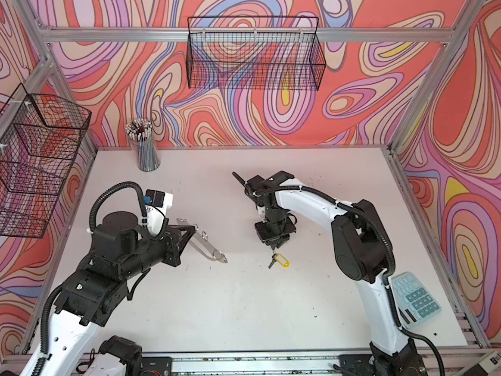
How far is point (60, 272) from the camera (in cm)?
92.2
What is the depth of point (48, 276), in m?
0.96
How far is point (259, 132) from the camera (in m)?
1.24
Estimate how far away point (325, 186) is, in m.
1.13
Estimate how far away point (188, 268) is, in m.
0.92
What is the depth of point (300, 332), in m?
0.82
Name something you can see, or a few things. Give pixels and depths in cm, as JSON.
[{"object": "loose key with yellow tag", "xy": [278, 258], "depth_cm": 94.5}, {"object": "metal cup of pens", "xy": [139, 132], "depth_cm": 104.0}]
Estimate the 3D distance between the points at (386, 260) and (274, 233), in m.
0.31
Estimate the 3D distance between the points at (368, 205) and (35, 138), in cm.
78.6
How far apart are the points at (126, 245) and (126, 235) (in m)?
0.02
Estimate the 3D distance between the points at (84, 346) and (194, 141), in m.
0.90
